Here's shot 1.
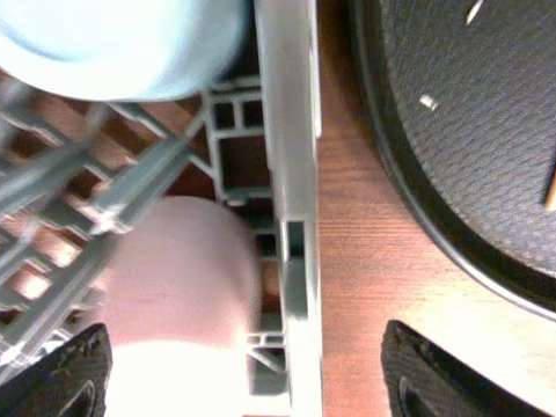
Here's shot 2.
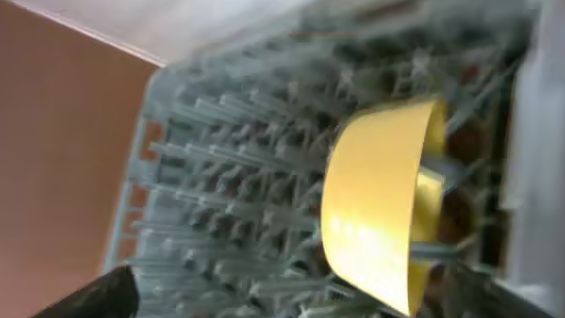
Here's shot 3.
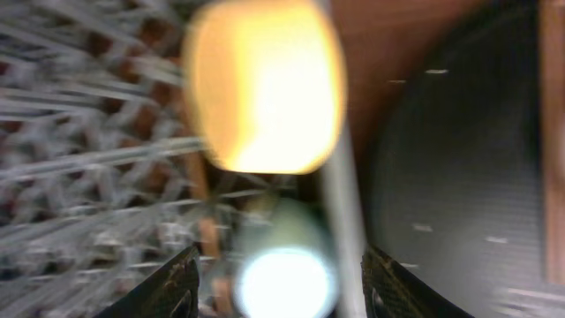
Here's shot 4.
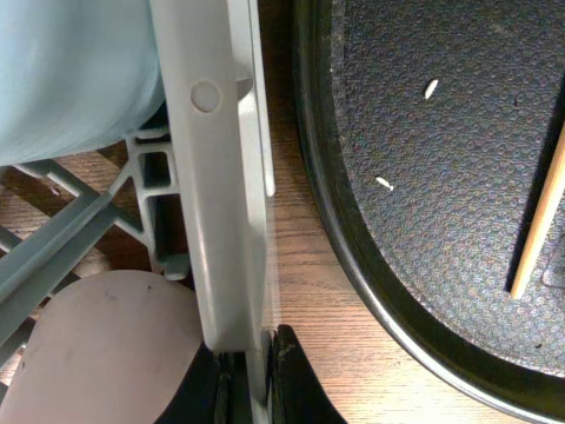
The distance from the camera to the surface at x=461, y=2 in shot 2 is 19.9 cm.
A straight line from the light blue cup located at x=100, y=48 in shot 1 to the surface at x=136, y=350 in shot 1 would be 8.6 cm long.
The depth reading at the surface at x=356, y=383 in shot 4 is 19.9 cm.
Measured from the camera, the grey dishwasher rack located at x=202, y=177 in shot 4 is 5.7 cm away.
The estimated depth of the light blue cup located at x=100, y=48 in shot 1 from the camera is 7.6 cm.
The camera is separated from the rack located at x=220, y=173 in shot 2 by 46.0 cm.
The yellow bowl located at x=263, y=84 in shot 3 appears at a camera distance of 14.7 cm.
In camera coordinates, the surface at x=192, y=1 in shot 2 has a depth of 44.0 cm.
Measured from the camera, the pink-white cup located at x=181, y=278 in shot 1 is 13.2 cm away.
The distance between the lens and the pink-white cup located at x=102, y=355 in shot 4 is 11.9 cm.
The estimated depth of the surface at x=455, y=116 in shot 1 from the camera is 18.0 cm.
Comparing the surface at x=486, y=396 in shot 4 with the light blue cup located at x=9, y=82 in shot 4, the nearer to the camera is the light blue cup located at x=9, y=82 in shot 4.
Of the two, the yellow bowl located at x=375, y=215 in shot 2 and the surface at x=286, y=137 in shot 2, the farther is the surface at x=286, y=137 in shot 2.
